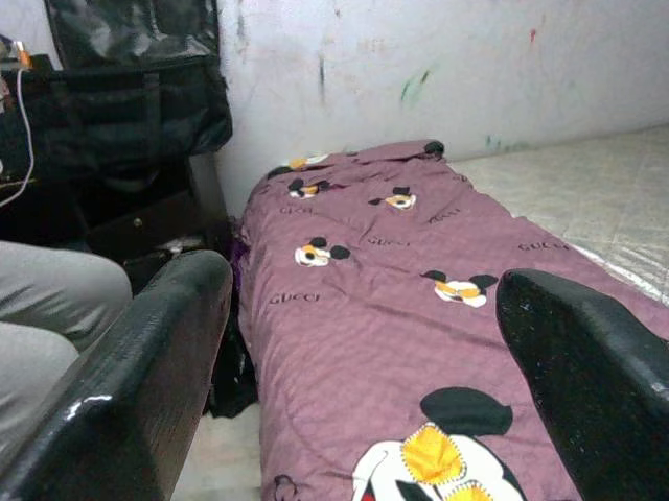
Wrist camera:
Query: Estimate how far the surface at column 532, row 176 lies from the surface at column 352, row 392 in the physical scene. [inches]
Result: About 39.5 inches
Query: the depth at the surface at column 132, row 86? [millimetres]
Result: About 911 millimetres
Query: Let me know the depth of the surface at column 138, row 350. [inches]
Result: About 2.4 inches
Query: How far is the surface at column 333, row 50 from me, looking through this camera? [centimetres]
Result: About 131.2 centimetres
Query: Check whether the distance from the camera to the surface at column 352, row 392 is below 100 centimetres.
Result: Yes
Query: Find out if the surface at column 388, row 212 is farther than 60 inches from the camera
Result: No
